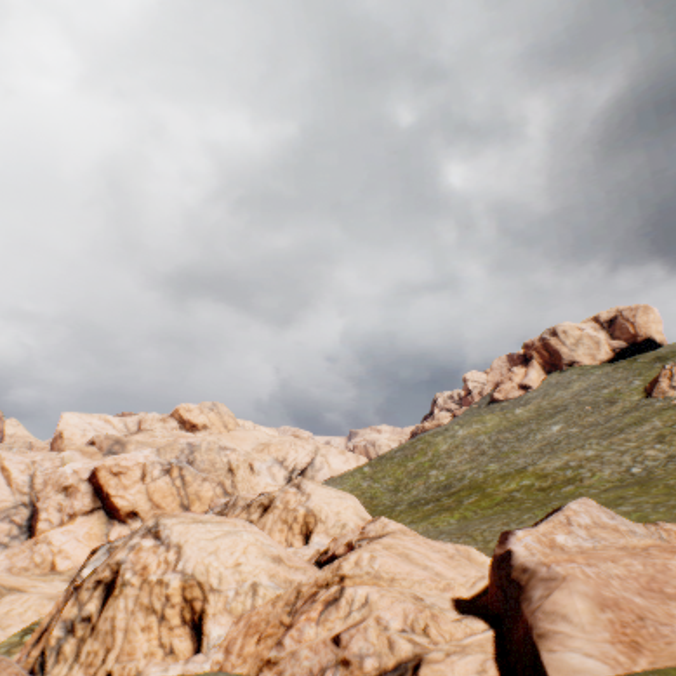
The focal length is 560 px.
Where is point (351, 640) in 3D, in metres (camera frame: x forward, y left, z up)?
(12.28, -0.31, -6.93)

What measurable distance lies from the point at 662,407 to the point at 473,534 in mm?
50377

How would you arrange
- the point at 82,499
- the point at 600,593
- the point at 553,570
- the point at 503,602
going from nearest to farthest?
the point at 600,593
the point at 553,570
the point at 503,602
the point at 82,499

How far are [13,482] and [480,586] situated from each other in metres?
78.3

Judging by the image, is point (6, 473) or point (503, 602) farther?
point (6, 473)

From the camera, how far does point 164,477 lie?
2900 inches

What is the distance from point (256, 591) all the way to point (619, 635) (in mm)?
14220

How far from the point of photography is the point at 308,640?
14155 mm

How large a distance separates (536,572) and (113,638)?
53.5 feet

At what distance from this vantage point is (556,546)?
15.6 metres

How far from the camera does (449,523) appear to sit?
43.5m

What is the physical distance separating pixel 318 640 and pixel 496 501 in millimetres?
38528

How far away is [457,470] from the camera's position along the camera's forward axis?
76.6 m

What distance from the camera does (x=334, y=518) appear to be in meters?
35.4

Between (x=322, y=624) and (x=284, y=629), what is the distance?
2742 millimetres

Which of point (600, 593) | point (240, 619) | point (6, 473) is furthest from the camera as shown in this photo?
point (6, 473)

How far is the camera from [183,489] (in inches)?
2906

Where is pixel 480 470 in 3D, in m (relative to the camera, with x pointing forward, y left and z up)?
(70.29, -18.04, -17.15)

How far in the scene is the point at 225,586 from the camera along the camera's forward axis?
68.0ft

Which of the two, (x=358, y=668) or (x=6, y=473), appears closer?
(x=358, y=668)

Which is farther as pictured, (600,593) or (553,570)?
(553,570)

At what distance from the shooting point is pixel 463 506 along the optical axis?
4971 centimetres

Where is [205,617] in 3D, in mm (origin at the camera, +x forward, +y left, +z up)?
(19631, 4834, -10300)
